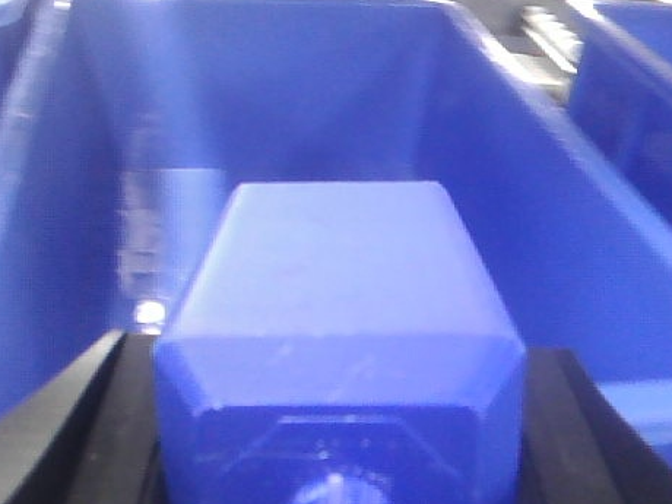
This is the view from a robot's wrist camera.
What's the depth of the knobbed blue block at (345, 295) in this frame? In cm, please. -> 9.2cm
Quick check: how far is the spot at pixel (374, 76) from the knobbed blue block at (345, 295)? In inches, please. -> 23.2in
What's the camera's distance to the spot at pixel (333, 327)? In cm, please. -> 8.5cm
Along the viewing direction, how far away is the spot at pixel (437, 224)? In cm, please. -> 11.0cm
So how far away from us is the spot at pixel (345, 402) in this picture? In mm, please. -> 78mm
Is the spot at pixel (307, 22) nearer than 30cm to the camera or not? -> no
